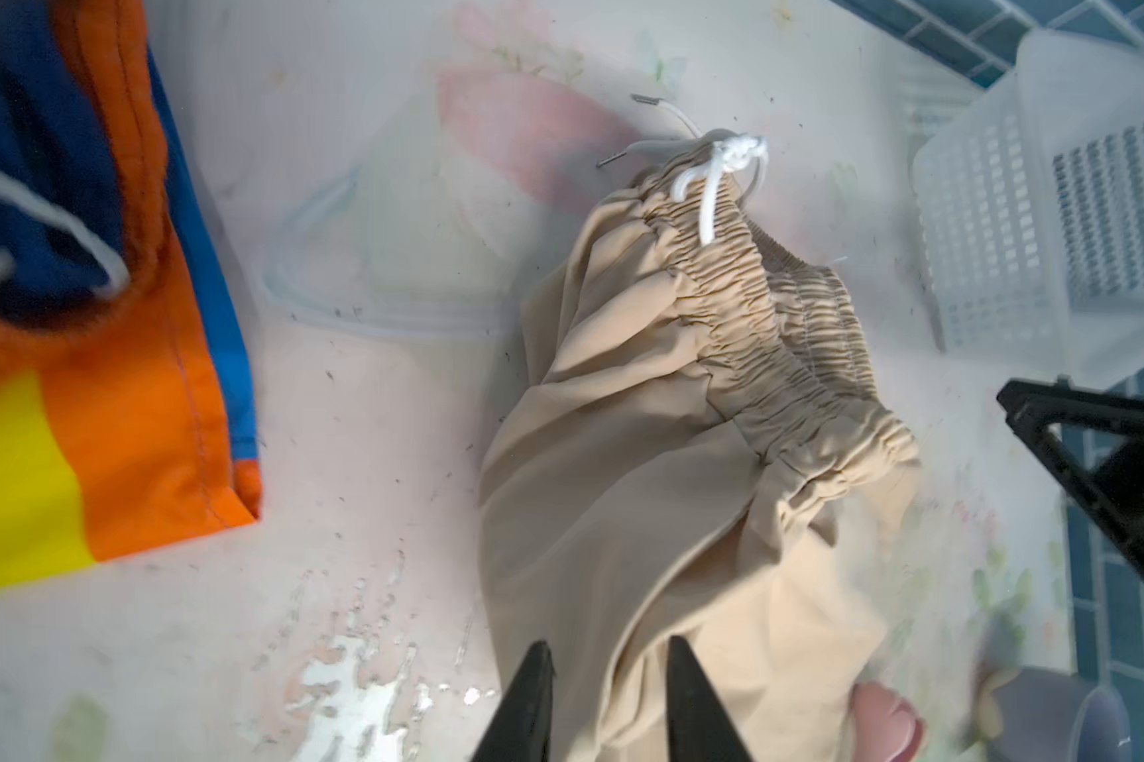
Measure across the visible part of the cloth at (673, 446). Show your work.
Physical size: about 18.5 cm
Edge pixels: (491, 446), (915, 446)
Apparent size = 915 - 491 = 424 px
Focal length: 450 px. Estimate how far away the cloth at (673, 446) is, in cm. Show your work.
Depth = focal length * physical size / apparent size = 450 * 18.5 / 424 = 19.6 cm
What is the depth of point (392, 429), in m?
0.23
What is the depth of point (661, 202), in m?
0.20
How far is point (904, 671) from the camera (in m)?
0.41
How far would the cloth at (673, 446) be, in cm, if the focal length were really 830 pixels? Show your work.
Depth = focal length * physical size / apparent size = 830 * 18.5 / 424 = 36.2 cm
